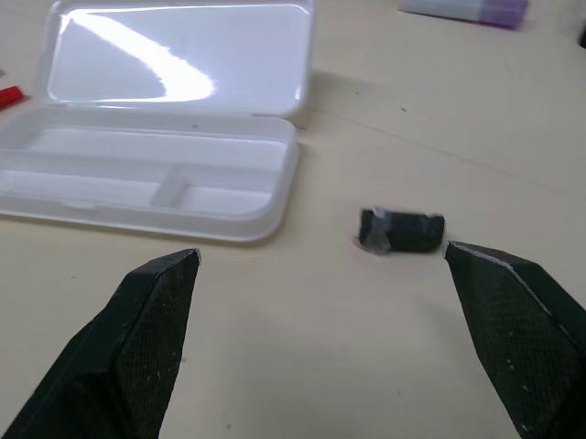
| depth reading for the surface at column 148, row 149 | 23 cm |
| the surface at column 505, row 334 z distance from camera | 7 cm |
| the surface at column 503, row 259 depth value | 8 cm |
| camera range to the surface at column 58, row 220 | 19 cm |
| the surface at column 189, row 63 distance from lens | 25 cm |
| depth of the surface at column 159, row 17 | 26 cm |
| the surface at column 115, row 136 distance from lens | 25 cm |
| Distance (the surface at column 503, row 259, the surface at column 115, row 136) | 25 cm |
